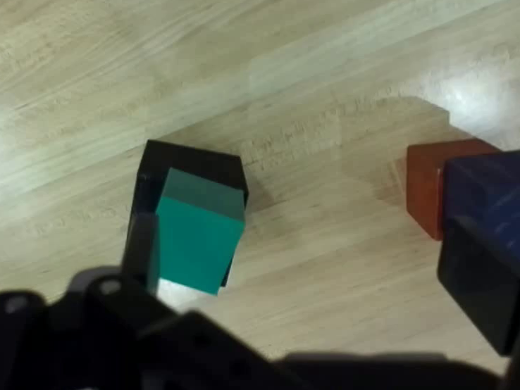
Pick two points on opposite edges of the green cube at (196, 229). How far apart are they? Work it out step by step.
True size: about 5.9 cm
Opposite edges: (179, 283), (212, 181)
Size in the image = sqrt((212 - 179)^2 + (283 - 181)^2) = 107 px
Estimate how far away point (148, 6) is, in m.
0.329
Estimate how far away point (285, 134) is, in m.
0.357
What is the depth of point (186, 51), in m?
0.338
